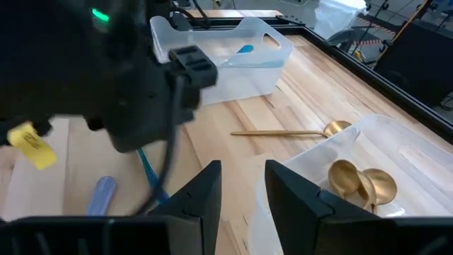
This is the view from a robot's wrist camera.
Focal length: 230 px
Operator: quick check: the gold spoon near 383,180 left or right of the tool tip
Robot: Right.
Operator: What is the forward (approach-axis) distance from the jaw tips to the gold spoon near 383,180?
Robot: 12.0 cm.
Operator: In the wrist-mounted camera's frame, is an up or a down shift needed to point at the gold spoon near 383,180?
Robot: Down.
